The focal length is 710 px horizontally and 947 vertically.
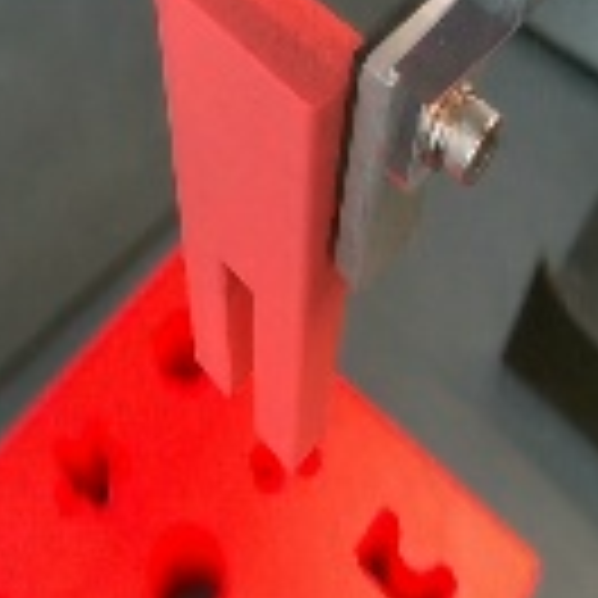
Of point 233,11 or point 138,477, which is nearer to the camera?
point 233,11

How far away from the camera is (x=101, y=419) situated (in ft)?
1.180

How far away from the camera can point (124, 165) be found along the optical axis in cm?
46.2

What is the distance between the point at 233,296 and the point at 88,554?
0.200 meters

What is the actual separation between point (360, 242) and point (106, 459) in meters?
0.269

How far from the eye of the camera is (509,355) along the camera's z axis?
1.465 ft

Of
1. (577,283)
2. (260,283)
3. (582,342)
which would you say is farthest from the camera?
(577,283)

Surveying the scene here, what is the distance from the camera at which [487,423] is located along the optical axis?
17.04 inches

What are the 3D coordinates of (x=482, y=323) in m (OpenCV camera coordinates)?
(0.117, 0.012, 0.466)

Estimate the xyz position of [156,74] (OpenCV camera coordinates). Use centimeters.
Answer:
(-9.7, -11.4, 47.3)

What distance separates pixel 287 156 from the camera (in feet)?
0.394

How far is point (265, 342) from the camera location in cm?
16.0

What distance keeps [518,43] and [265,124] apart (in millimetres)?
535

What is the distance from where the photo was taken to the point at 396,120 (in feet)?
0.363

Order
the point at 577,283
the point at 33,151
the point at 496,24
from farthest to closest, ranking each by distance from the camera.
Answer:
1. the point at 577,283
2. the point at 33,151
3. the point at 496,24

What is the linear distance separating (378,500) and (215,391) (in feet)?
0.305

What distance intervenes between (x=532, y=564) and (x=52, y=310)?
0.967 feet

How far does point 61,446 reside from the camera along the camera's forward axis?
0.353 metres

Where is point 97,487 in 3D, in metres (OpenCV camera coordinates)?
(-0.106, 0.074, 0.367)

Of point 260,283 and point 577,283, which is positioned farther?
point 577,283

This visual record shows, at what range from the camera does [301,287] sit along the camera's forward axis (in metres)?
0.138

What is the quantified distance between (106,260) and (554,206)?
314 millimetres

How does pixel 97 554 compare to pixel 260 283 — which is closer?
pixel 260 283
